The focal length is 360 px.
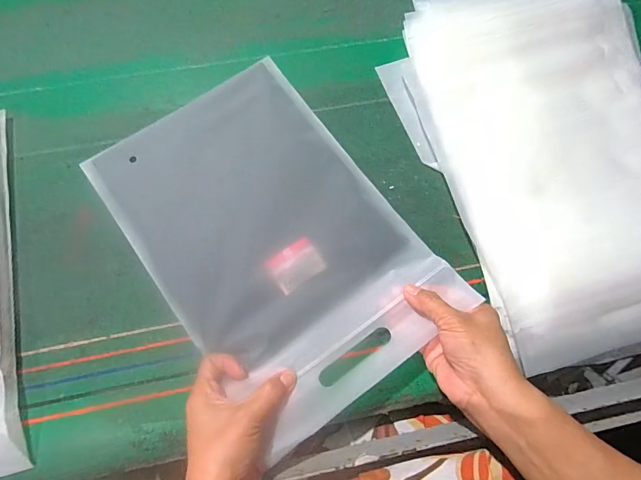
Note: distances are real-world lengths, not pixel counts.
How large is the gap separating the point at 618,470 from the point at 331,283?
0.821 ft

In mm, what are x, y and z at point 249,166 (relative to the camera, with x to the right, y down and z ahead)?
(-76, -79, 384)

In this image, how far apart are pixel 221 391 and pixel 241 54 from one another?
38.4 cm

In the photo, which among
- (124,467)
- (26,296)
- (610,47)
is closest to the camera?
(124,467)

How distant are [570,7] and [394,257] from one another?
39.3 cm

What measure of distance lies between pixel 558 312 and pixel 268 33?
45.6 cm

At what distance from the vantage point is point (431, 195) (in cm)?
40.0

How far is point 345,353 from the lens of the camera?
334 millimetres

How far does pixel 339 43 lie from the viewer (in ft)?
1.478

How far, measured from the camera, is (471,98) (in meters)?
0.417

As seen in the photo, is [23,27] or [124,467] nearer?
[124,467]

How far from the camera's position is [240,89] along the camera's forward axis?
422 mm

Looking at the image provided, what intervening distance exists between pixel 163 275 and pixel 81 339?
102mm

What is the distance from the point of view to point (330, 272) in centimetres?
36.5

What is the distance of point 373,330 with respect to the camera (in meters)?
0.343

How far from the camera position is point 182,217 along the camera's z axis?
1.204ft

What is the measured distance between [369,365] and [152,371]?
8.37 inches

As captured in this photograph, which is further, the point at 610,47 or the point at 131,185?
the point at 610,47

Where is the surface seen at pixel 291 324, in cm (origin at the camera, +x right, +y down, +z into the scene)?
(-2.9, 8.2, 35.2)

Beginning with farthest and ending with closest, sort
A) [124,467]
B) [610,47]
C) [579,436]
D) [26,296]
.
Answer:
[610,47], [26,296], [124,467], [579,436]

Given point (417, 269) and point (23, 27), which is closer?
point (417, 269)

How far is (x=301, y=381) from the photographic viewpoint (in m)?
0.325

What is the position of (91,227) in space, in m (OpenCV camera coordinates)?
(-0.243, -0.014, 0.383)
